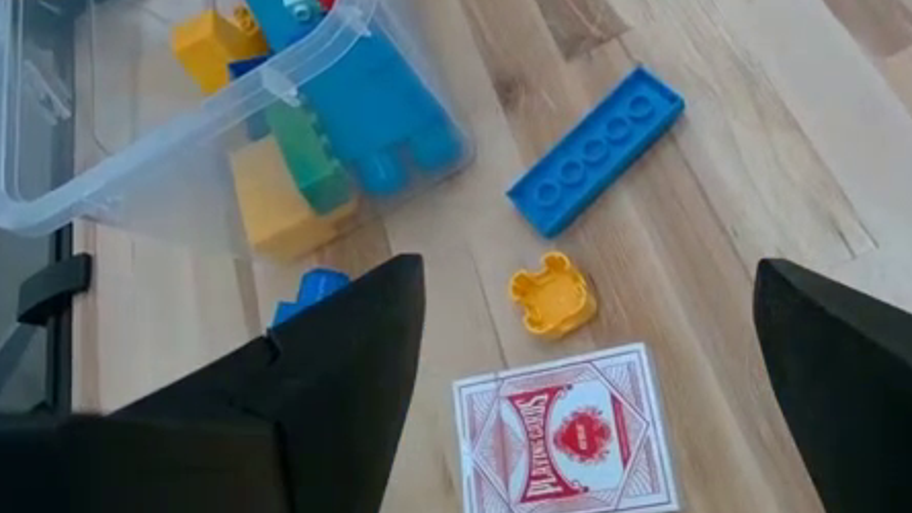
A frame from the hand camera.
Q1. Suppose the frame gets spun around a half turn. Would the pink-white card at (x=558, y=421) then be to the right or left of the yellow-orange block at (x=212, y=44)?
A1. Left

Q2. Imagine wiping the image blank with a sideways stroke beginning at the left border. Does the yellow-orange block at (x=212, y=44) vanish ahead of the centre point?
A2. Yes

